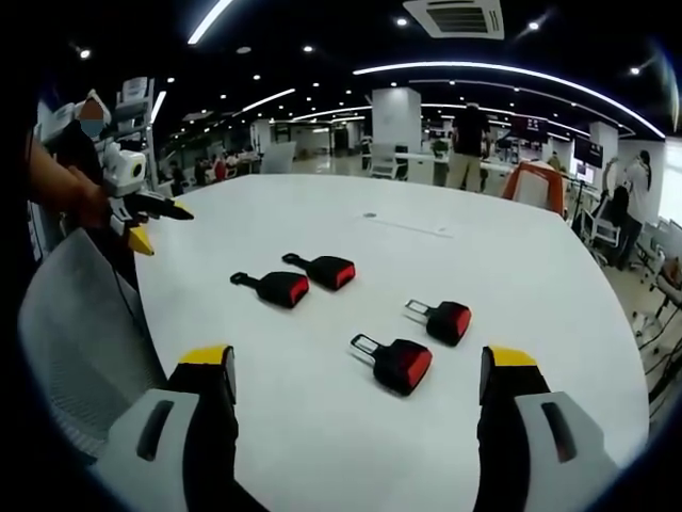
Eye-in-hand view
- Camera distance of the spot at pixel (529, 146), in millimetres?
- 2752 mm, roughly.
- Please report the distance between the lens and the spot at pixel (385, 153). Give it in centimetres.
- About 266 cm.
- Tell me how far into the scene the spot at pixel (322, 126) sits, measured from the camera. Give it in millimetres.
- 5608 mm.
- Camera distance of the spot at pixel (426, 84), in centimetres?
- Roughly 393 cm from the viewpoint.
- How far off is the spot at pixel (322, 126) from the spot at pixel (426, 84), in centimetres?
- I get 306 cm.
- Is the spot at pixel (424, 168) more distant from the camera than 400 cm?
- Nope
